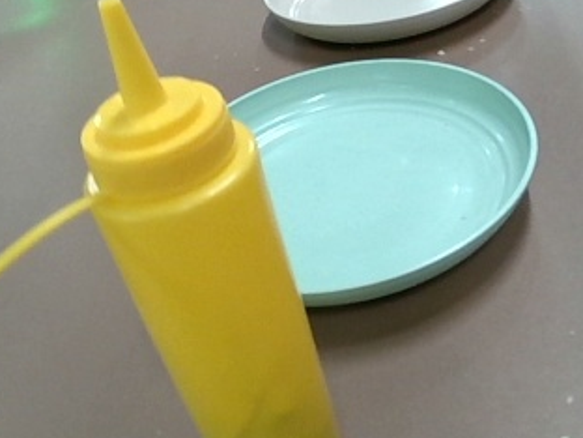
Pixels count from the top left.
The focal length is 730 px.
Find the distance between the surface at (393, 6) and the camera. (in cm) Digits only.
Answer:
53.7
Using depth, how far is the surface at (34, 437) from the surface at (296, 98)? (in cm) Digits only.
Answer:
24.4
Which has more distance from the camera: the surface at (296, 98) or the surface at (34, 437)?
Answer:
surface at (296, 98)
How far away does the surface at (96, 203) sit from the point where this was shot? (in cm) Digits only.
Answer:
18.0
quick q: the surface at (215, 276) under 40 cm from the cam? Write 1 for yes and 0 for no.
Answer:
1
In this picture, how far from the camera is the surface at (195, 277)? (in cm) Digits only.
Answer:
18.7
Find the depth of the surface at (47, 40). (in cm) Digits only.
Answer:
67.1
